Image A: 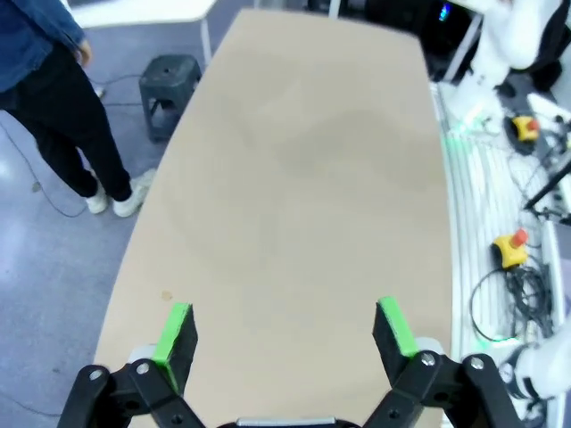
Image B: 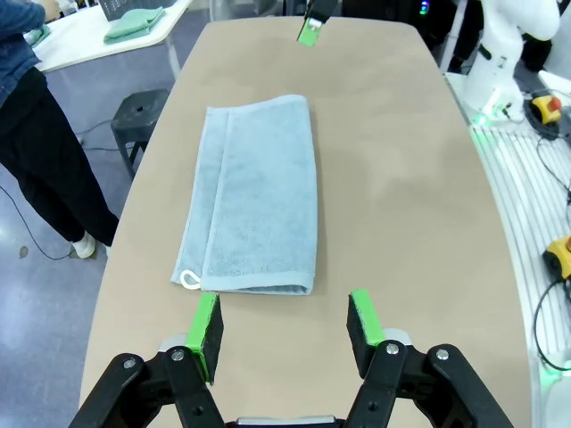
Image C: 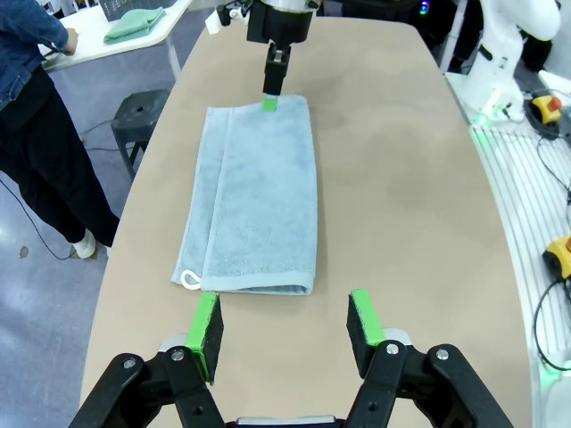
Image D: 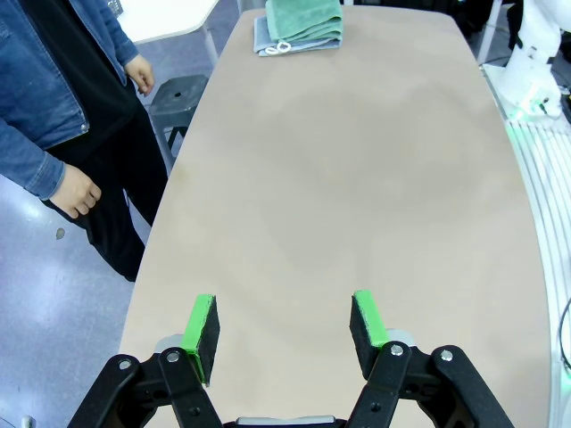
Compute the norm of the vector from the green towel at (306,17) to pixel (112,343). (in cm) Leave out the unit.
147.5
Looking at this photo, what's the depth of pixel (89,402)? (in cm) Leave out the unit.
6.9
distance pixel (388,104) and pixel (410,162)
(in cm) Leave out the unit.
13.5
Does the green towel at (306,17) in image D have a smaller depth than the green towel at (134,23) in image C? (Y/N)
Y
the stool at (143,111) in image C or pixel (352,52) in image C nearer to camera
pixel (352,52) in image C
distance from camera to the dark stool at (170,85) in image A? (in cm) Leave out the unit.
138.5
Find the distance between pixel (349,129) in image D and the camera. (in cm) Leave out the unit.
52.1
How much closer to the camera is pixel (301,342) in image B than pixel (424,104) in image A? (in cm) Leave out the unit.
38.9
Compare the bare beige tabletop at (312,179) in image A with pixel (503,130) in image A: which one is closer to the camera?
bare beige tabletop at (312,179) in image A
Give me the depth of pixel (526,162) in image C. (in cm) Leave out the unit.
67.3
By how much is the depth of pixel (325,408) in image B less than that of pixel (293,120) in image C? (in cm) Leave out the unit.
23.1
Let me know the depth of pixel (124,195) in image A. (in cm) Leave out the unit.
144.9
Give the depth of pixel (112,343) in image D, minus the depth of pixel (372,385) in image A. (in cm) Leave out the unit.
82.0
